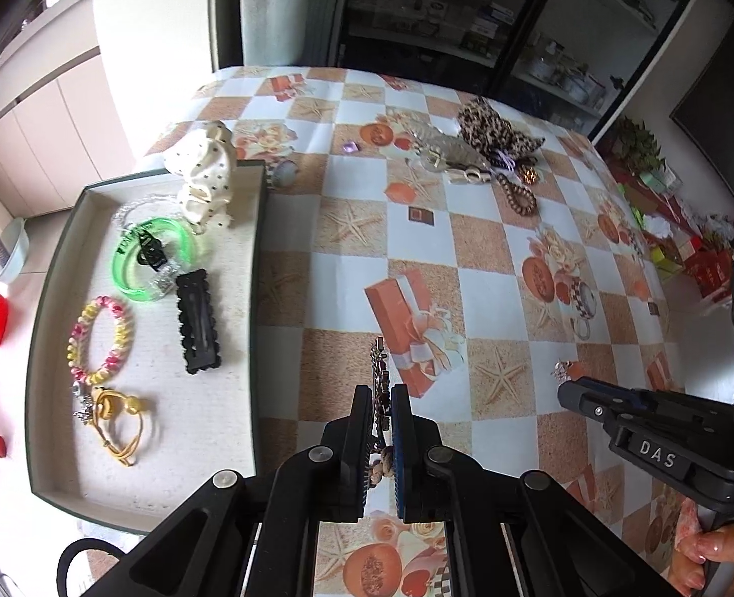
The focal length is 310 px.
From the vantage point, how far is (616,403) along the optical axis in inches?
4.98

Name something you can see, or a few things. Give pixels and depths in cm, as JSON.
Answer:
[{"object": "tray", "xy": [237, 306], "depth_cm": 22.1}]

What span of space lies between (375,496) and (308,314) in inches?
5.52

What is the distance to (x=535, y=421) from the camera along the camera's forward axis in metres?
0.216

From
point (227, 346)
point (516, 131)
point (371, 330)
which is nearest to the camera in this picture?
point (227, 346)

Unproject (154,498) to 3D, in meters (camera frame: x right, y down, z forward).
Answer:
(-0.154, 0.137, 0.146)

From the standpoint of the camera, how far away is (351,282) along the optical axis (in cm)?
24.7

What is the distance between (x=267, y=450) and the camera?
0.600 feet

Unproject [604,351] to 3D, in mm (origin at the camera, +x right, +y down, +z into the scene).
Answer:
(254, 53, 258)

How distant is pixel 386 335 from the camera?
23.1 cm

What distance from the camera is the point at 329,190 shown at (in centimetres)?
28.8

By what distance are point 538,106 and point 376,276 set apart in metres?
0.979

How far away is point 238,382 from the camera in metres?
0.197

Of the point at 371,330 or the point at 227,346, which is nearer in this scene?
the point at 227,346

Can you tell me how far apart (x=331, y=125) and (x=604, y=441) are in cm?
46.5

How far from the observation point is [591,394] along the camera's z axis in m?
0.150

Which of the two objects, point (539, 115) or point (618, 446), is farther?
point (539, 115)

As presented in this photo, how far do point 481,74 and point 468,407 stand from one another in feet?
3.067
